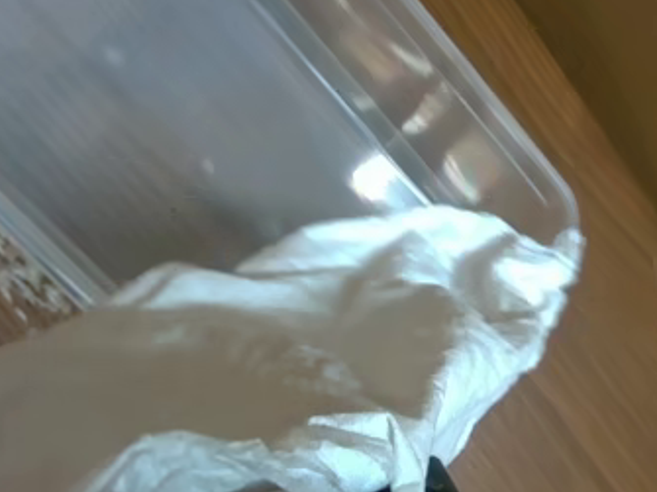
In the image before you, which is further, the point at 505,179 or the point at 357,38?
the point at 357,38

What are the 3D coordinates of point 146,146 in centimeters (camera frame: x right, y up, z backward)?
(-9.3, 5.2, -34.6)

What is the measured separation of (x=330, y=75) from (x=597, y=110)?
0.637 feet

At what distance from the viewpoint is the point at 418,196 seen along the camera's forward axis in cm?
38.4

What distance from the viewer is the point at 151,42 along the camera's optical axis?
356mm

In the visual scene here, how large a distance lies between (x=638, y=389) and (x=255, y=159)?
297 millimetres

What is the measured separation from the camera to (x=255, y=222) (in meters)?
0.35

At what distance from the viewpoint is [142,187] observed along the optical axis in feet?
1.12

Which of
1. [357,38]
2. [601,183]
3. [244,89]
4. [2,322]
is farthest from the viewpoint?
[601,183]

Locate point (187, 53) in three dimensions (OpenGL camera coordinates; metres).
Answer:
(-0.075, 0.104, -0.359)

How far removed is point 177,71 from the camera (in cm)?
35.7

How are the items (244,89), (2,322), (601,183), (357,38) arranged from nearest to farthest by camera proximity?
(2,322), (357,38), (244,89), (601,183)

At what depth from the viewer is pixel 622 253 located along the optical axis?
42.8 cm

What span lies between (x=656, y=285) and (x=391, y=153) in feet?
0.72

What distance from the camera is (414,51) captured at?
306 millimetres

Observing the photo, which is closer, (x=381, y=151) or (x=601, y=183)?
(x=381, y=151)

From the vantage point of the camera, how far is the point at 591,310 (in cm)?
41.3

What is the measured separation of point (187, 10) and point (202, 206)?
110mm

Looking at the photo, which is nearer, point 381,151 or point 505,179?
point 505,179

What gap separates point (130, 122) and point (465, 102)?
173 millimetres

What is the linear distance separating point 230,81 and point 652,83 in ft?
0.83

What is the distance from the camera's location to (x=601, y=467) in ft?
1.30

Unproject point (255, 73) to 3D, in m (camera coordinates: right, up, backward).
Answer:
(-0.040, 0.097, -0.369)
